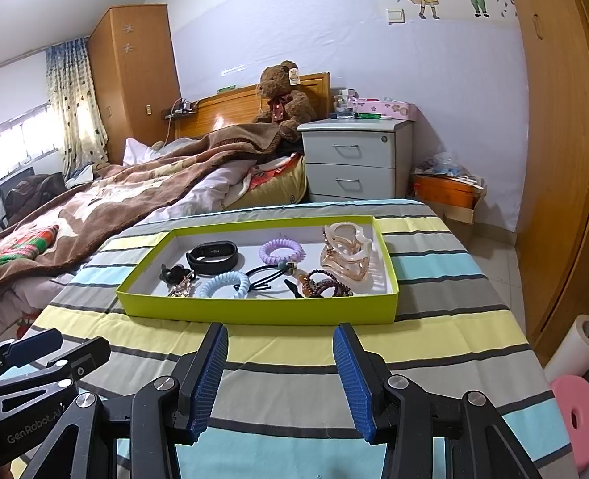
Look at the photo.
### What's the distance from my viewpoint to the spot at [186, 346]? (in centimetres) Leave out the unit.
21.6

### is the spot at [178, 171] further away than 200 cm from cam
no

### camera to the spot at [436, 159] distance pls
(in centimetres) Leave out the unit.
118.3

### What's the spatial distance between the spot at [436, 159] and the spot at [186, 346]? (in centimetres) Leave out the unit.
134.5

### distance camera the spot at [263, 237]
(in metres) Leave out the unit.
0.359

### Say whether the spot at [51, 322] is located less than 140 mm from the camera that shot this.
no

